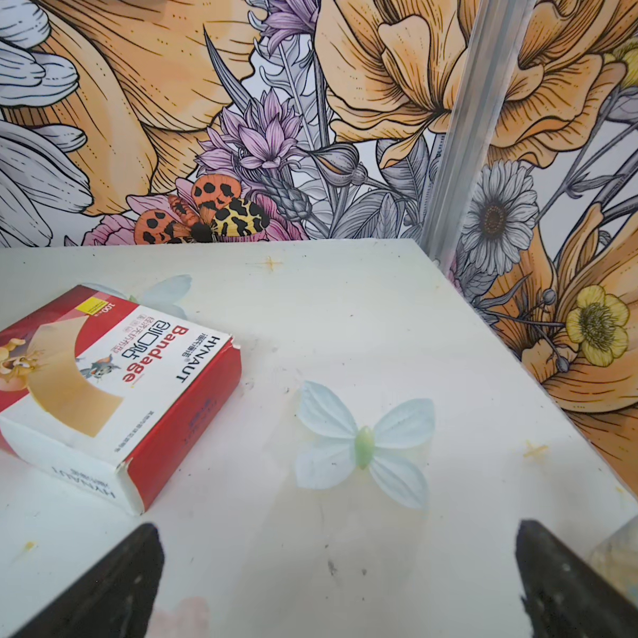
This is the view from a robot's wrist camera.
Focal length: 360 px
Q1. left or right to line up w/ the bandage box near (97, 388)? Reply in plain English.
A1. For the bandage box, it's left.

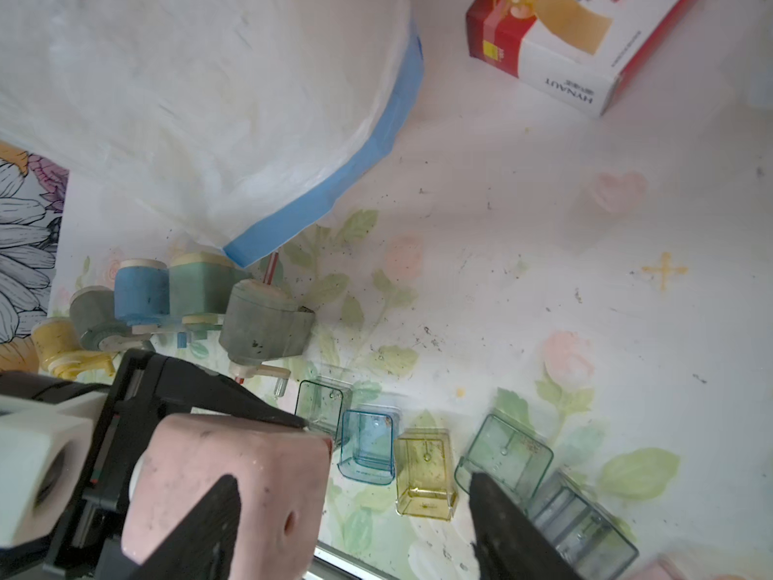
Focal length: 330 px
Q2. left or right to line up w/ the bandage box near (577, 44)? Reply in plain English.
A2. For the bandage box, it's right.

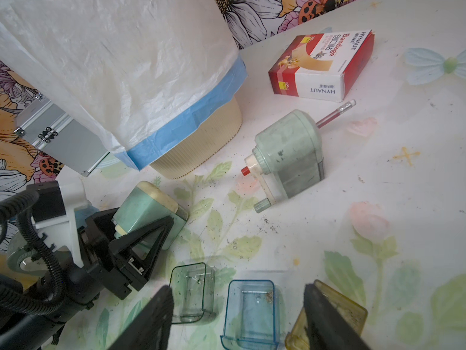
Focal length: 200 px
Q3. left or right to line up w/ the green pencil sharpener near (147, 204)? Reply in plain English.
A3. For the green pencil sharpener near (147, 204), it's left.

